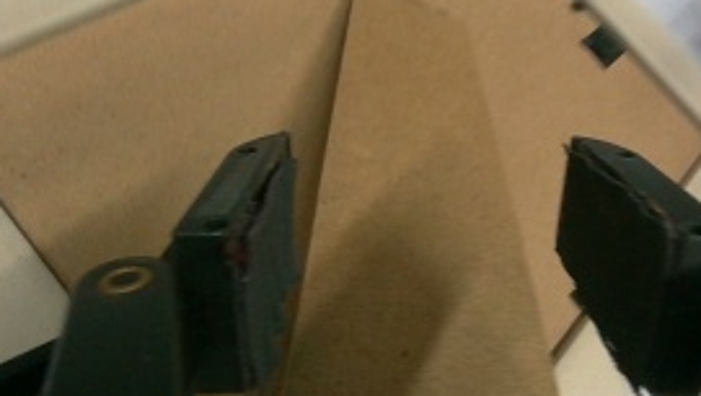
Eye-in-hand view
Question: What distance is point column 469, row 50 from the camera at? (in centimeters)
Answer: Its depth is about 17.8 centimeters.

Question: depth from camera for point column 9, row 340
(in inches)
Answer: That's 4.9 inches.

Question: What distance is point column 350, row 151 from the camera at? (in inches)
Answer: Its depth is about 5.5 inches.

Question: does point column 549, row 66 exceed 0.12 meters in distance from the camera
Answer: Yep.

